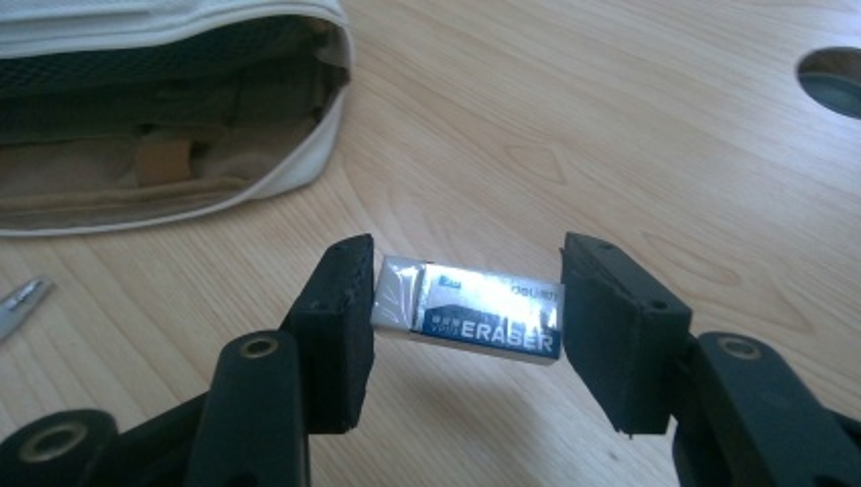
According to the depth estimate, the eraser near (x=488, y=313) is 8.3 centimeters from the camera.
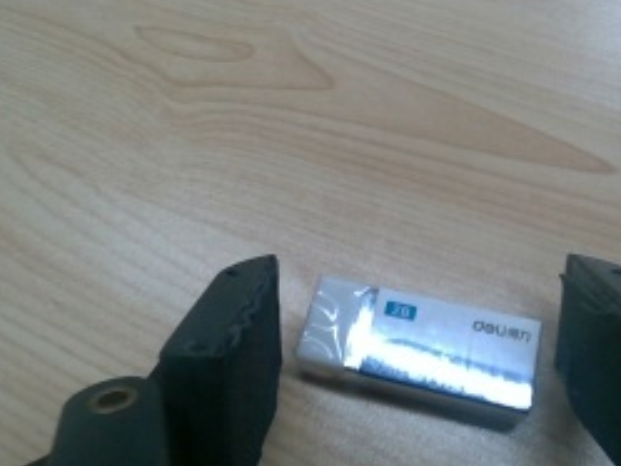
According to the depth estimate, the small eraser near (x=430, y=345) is 9.8 centimeters from the camera.
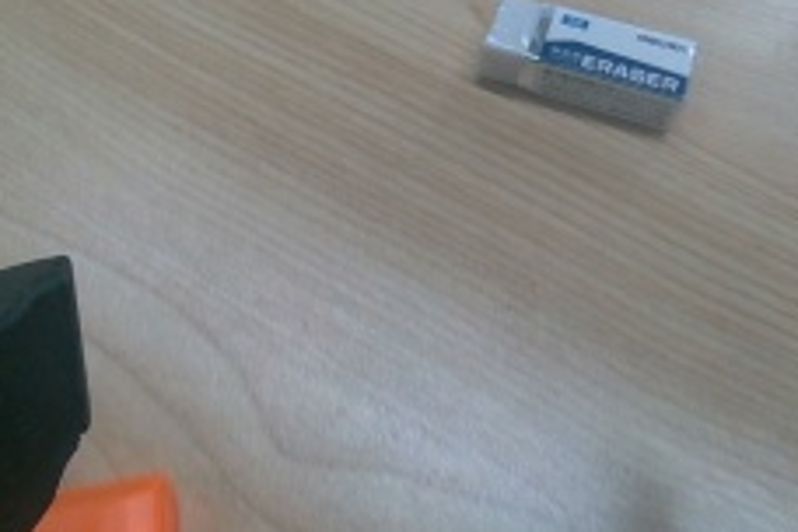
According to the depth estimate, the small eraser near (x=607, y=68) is 15.7 centimeters from the camera.
